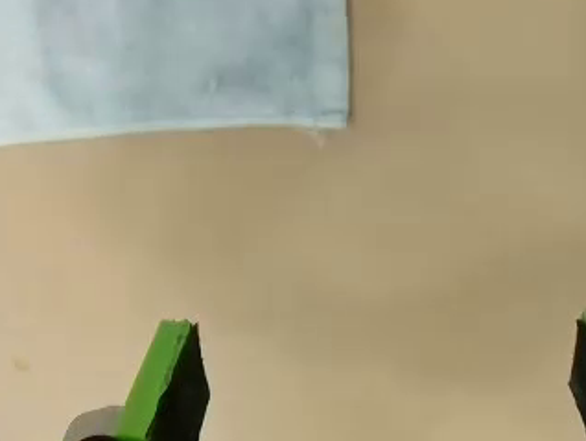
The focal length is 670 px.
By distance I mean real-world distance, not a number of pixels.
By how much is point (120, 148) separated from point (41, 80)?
0.071 metres

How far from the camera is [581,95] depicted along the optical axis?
33.1cm

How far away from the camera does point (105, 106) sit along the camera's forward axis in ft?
1.350

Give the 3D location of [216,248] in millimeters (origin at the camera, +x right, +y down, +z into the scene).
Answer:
(-51, 19, 444)

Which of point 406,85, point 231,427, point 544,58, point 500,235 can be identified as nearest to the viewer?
point 544,58

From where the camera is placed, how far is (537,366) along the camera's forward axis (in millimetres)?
427

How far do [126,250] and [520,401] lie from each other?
299 millimetres

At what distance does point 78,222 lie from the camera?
46.6 cm

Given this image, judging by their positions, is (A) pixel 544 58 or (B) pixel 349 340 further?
(B) pixel 349 340

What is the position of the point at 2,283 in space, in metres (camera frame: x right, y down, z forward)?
(-0.244, 0.056, 0.525)

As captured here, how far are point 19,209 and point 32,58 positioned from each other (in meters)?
0.123

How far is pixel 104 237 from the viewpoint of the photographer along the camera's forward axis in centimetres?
46.6

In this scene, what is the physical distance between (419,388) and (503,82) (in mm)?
231

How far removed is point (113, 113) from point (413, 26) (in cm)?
19.7

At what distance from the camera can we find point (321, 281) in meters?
0.435

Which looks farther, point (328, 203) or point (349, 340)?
point (349, 340)

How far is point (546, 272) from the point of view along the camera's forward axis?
0.390 m

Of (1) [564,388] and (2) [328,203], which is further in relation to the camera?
(1) [564,388]

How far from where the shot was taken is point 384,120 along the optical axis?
369mm

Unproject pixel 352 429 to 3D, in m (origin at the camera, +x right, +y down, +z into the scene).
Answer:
(0.043, 0.162, 0.500)

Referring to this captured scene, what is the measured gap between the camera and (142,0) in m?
0.371

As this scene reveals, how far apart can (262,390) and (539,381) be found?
0.204m

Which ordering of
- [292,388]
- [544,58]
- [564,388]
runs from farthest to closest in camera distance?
[292,388] → [564,388] → [544,58]
